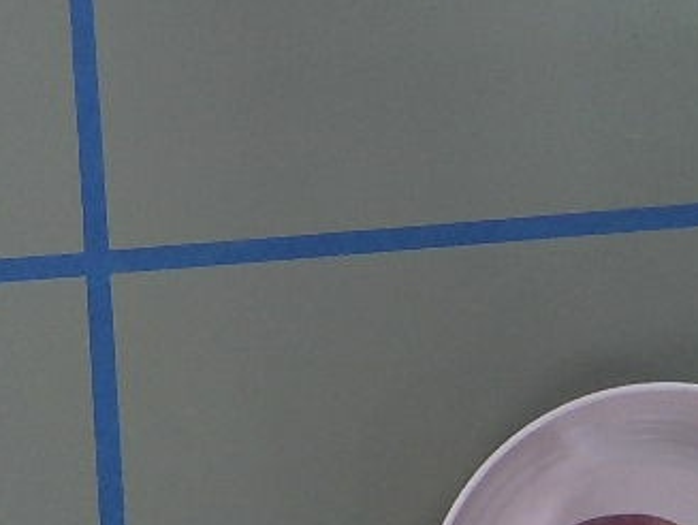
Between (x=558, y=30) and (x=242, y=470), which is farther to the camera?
(x=558, y=30)

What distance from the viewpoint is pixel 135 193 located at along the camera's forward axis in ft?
1.35

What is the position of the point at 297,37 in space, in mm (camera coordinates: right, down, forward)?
(-22, -97, 429)

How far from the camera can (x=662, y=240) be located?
42.7 centimetres

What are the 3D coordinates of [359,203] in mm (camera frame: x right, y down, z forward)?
(4, -25, 419)

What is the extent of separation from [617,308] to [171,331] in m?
0.18

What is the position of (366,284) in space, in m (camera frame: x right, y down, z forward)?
(0.007, 0.009, 0.413)

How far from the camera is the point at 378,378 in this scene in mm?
406

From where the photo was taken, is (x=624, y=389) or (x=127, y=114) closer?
(x=624, y=389)

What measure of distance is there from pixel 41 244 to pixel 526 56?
0.22 meters

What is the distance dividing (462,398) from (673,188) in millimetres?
128

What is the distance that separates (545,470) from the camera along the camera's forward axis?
0.40 metres

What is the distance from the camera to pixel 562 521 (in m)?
0.40

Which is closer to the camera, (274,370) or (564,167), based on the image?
(274,370)

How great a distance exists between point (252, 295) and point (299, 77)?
0.316 feet

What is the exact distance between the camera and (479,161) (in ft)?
1.40

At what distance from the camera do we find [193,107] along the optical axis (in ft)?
1.38

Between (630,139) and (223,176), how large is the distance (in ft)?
0.57

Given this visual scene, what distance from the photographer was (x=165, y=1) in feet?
1.40

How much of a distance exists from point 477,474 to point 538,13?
0.20 metres

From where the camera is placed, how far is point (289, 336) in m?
0.41
